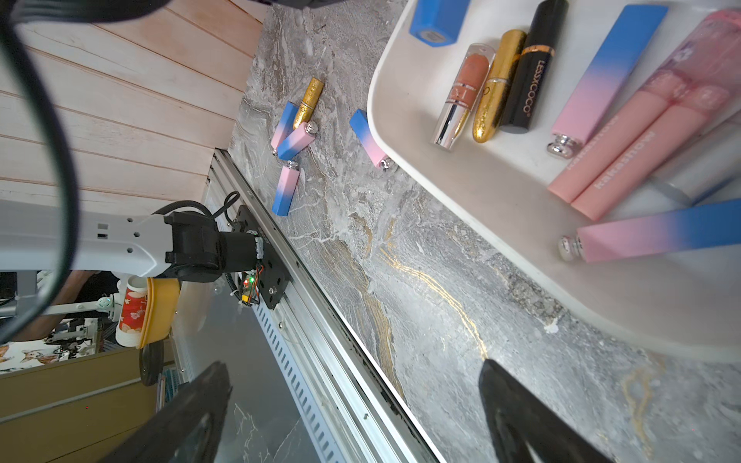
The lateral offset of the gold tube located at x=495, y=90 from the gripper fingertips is one hundred one millimetres right.
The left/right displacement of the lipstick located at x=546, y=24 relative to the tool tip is one hundred twenty-seven millimetres right.
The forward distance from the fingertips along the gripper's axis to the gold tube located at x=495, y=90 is one hundred fifty-six millimetres.
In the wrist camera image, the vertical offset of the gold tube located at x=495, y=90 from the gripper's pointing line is eighty-eight millimetres up.
